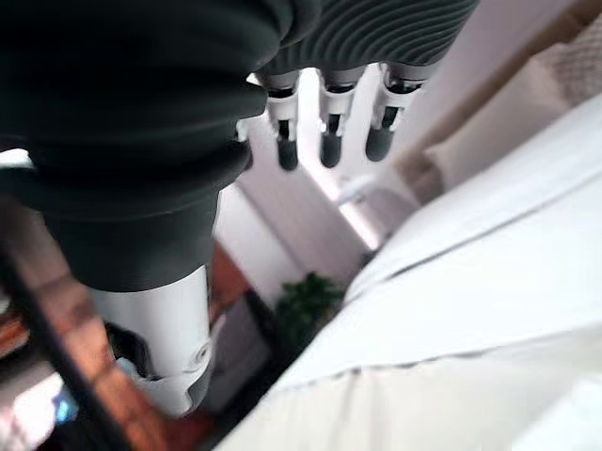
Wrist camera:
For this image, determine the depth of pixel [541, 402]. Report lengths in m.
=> around 0.257 m
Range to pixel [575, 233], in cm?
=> around 44.6 cm
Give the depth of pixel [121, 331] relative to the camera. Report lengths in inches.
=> around 2.7 in
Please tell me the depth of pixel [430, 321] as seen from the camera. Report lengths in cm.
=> around 52.5 cm
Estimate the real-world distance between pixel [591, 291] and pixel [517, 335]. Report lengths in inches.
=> around 3.8 in
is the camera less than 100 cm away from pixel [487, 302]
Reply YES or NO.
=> YES
